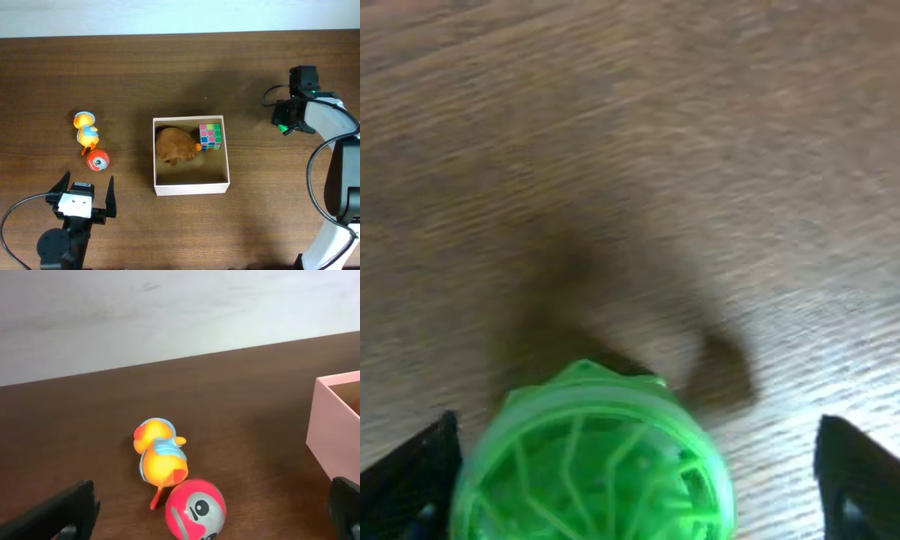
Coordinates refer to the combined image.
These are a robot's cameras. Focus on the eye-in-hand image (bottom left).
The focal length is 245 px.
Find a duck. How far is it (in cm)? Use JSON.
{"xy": [159, 457], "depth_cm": 27.3}
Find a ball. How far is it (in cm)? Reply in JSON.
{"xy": [194, 509], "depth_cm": 21.3}
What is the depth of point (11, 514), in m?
0.285
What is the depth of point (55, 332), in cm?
54.8
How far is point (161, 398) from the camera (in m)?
0.468
